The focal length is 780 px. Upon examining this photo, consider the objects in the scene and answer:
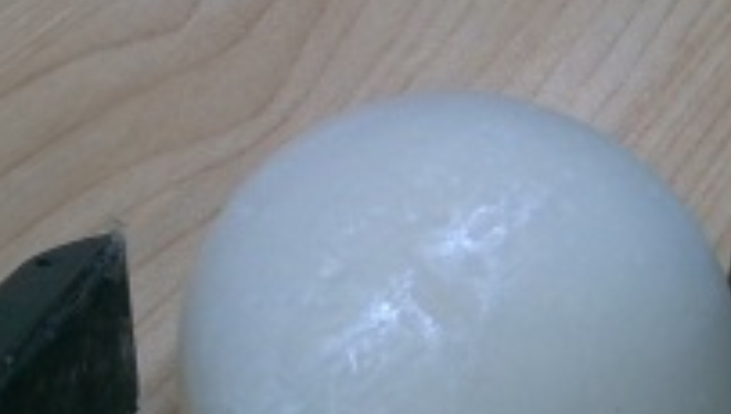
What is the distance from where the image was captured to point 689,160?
135mm

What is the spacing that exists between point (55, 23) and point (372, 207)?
8.9 cm

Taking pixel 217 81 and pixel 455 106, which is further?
pixel 217 81

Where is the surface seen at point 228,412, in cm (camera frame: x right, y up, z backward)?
(-1.5, -2.2, -8.1)

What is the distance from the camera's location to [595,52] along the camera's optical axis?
144mm

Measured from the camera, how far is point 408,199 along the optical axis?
0.089m

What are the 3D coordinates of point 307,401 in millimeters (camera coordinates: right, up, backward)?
(-6, -20, -80)

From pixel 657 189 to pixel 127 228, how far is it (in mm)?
81

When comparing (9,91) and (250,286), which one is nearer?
(250,286)

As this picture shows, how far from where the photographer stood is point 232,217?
93mm

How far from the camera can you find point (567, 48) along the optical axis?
0.474 feet

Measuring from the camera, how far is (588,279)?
0.279 feet

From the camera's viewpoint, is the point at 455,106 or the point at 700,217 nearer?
the point at 455,106

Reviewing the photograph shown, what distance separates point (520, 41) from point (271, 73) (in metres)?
0.046

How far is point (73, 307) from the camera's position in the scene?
80mm

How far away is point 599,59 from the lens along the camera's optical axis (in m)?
0.143

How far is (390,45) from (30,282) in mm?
83

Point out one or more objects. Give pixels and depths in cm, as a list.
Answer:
- white ball (466,379): 8.1 cm
